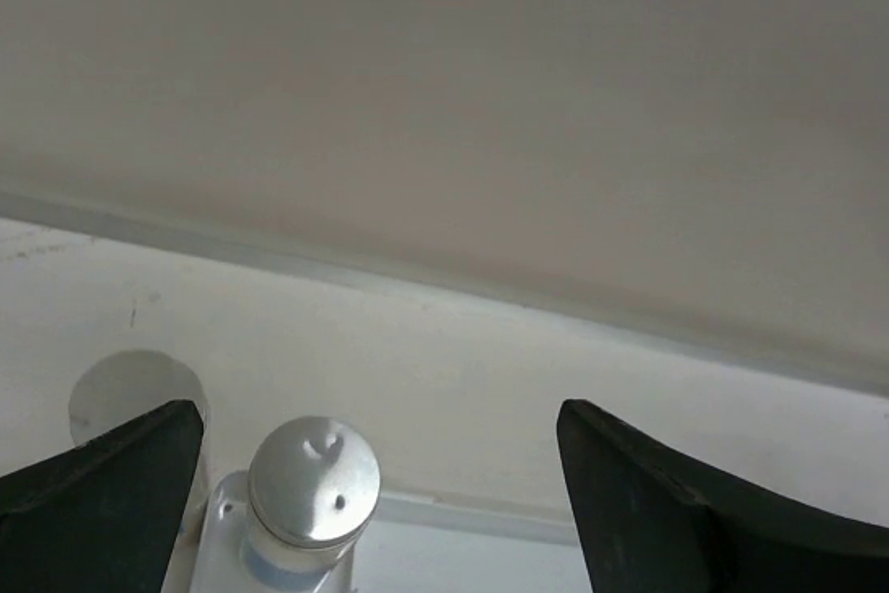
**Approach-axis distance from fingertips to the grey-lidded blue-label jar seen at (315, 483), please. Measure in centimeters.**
4.6

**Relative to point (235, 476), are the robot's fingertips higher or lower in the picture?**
higher

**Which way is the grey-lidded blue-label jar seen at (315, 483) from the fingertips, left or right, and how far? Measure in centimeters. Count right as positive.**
-3.0

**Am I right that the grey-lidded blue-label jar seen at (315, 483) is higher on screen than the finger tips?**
no

